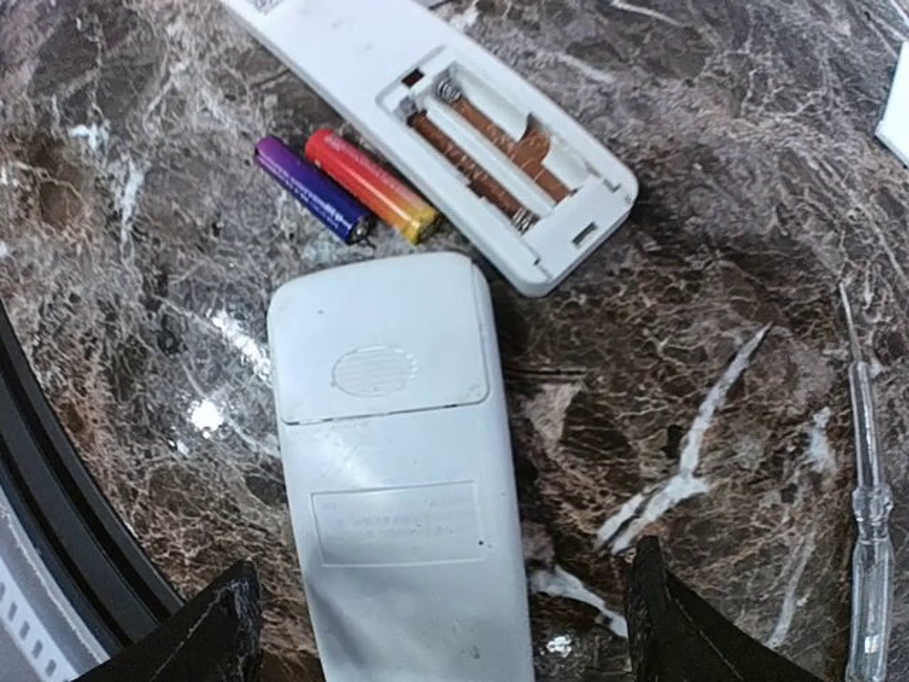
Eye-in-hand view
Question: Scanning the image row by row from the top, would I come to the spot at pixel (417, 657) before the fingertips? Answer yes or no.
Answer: No.

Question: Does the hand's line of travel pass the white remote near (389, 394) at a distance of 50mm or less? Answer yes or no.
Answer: yes

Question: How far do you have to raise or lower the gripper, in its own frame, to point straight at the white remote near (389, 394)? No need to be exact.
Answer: In the gripper's frame, the vertical correction needed to align with the white remote near (389, 394) is 32mm up.

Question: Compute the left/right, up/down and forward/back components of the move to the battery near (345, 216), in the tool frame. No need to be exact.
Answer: In the gripper's own frame, the offset from the fingertips to the battery near (345, 216) is 25mm left, 65mm up and 58mm forward.

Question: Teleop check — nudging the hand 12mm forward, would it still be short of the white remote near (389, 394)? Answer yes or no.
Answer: yes

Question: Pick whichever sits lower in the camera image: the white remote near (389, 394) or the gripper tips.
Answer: In the camera image, the gripper tips appear lower than the white remote near (389, 394).

